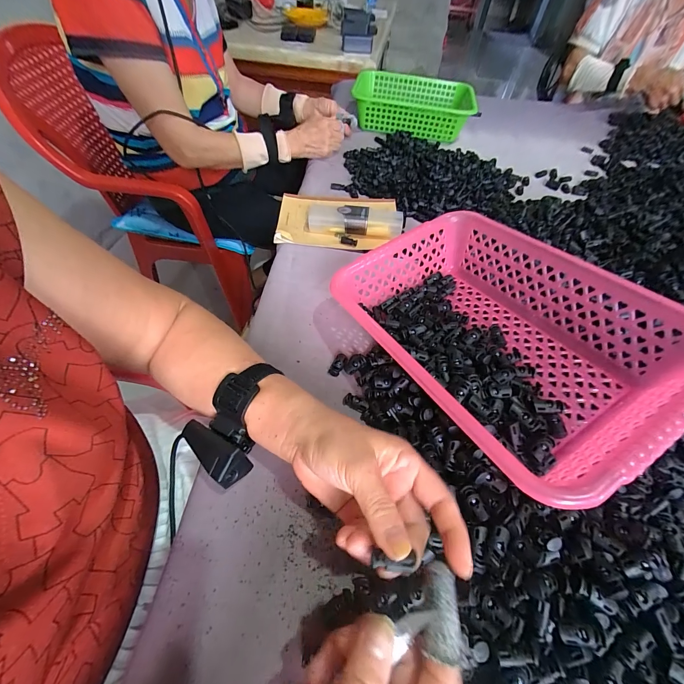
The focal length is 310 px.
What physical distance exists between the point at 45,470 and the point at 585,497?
1.058 ft

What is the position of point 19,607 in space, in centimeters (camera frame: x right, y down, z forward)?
(-16.2, 13.3, 15.5)

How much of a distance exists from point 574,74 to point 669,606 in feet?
4.258

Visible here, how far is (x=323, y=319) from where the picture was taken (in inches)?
16.19

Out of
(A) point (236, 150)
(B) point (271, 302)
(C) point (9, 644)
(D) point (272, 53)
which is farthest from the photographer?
(D) point (272, 53)

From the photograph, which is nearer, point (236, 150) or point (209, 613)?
point (209, 613)

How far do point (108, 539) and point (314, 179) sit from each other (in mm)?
666

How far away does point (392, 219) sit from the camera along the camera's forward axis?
0.514m

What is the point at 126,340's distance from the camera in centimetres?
26.7

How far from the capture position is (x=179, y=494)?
0.348 meters

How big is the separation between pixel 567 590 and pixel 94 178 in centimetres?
91.0

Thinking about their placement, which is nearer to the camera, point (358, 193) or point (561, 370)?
point (561, 370)

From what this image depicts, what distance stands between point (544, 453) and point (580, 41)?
126.4 cm

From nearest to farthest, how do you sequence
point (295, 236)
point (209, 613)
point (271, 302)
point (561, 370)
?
point (209, 613) → point (561, 370) → point (271, 302) → point (295, 236)

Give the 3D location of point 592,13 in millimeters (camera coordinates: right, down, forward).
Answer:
(689, -906, 864)

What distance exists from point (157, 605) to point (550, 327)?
45.3cm

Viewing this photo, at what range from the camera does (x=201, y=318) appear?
1.084 ft

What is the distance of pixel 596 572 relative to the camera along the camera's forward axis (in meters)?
0.225

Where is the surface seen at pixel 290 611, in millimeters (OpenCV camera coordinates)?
(-40, 210, 241)

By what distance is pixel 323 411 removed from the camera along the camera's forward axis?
0.802ft

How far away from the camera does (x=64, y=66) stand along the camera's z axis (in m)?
0.651

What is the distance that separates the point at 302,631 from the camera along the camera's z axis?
235 mm
